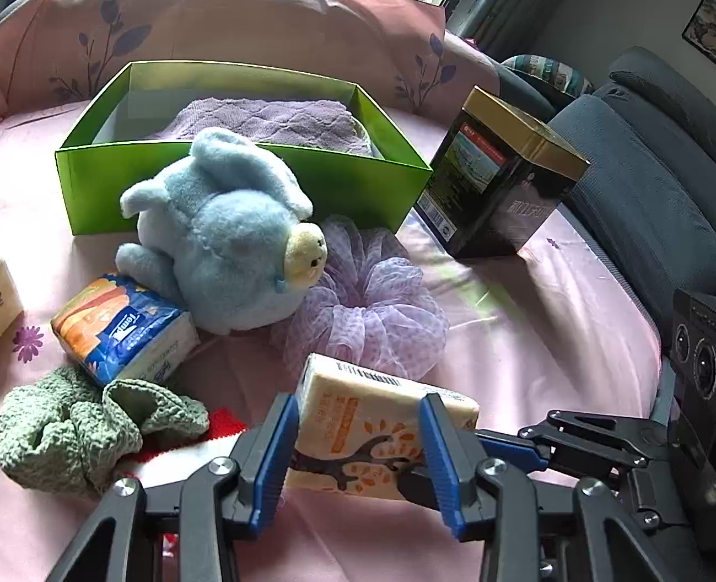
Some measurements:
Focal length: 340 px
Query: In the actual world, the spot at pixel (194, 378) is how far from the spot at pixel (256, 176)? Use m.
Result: 0.106 meters or so.
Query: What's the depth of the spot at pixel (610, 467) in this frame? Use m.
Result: 0.106 meters, roughly.
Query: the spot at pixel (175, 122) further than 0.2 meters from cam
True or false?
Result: true
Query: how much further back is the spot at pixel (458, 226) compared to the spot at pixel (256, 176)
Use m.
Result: Depth difference is 0.151 meters.
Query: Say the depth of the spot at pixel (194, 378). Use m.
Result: Looks like 0.157 meters.
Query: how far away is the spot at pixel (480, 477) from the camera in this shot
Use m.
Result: Close to 0.071 meters.
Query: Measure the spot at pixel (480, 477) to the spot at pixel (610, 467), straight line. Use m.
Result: Straight line: 0.097 meters.
